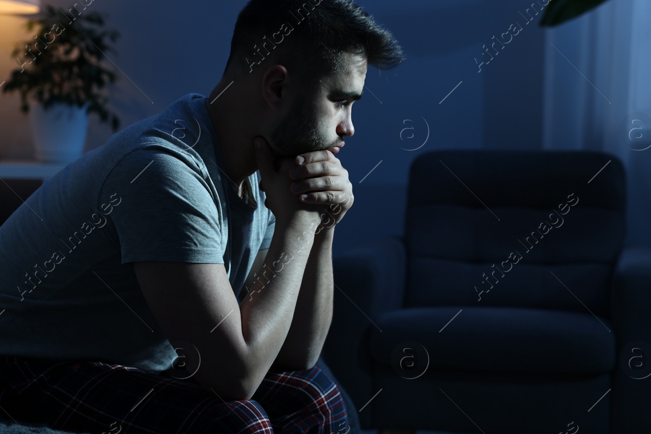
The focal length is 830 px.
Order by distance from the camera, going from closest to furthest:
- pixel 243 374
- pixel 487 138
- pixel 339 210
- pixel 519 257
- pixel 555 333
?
pixel 243 374
pixel 339 210
pixel 555 333
pixel 519 257
pixel 487 138

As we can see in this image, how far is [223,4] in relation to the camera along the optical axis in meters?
2.94

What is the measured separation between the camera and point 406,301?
238 cm

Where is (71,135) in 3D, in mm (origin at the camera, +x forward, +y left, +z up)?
(2703, 828, 266)

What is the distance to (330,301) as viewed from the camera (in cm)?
130

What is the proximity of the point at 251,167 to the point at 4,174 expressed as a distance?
5.23 ft

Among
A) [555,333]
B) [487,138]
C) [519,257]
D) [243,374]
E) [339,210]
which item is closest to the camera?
[243,374]

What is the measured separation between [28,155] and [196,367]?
7.48ft

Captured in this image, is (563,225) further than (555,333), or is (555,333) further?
(563,225)

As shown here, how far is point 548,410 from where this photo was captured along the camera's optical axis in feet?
6.18

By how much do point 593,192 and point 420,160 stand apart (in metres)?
0.51

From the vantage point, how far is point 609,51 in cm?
257

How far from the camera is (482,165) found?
2500mm

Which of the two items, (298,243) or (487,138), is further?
(487,138)

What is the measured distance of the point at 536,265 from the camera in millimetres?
2365

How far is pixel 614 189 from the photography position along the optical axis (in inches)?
94.7

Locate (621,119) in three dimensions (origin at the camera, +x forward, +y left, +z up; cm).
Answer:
(256, -89, 29)

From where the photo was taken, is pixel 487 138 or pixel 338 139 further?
pixel 487 138

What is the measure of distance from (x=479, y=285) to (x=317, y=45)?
1353 millimetres

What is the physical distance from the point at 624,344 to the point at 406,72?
1.30 meters

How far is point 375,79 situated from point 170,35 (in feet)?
2.49

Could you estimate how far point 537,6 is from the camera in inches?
107

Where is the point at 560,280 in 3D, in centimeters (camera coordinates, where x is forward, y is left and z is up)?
(231, -65, -18)
